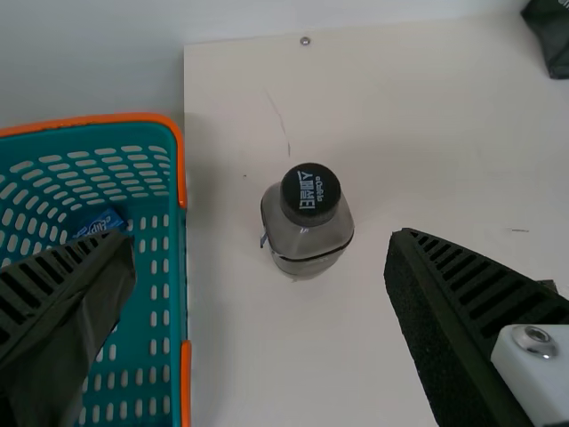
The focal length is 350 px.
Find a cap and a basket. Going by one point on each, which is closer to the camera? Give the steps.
Cap: at (311, 190), depth ≈ 21.5 cm
Basket: at (66, 169), depth ≈ 44.6 cm
Compare the depths: 21.5 < 44.6
Answer: cap
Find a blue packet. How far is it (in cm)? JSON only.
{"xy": [108, 220], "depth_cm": 51.6}
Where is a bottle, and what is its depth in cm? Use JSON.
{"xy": [305, 211], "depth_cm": 21.2}
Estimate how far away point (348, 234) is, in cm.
25.0
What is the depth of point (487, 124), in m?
0.43
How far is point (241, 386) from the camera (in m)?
0.33
